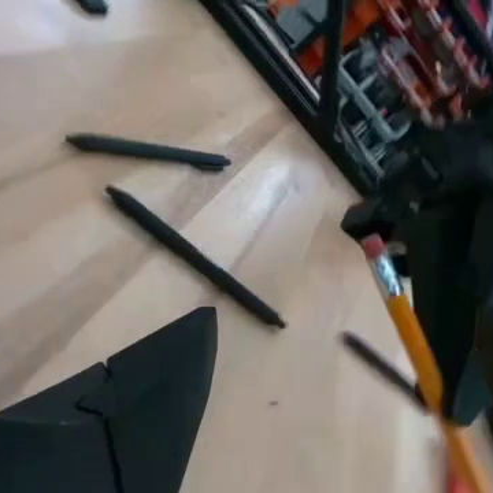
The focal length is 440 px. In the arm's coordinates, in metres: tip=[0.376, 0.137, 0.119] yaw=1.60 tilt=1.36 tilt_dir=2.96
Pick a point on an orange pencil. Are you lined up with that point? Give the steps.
Orange pencil: at (466, 464)
Going straight down, the gripper lands at: (82, 489)
Error right in the picture ≈ 0.088 m
Error up in the picture ≈ 0.002 m
Picture right, in the arm's axes = (cos(yaw), sin(yaw)) = (cos(1.60), sin(1.60)) = (-0.029, 1.000)
Picture up, in the arm's axes = (-sin(yaw), cos(yaw)) = (-1.000, -0.029)
Move = error right × picture right + error up × picture up = 0.088 × (-0.029, 1.000) + 0.002 × (-1.000, -0.029) = (-0.005, 0.088) m
Goal = tip + move = (0.376, 0.137) + (-0.005, 0.088) = (0.371, 0.225) m
Distance to move = √((-0.005)² + 0.088²) = 0.088 m
Lined up (within 0.02 m)? 0.088 ≥ 0.02, so no
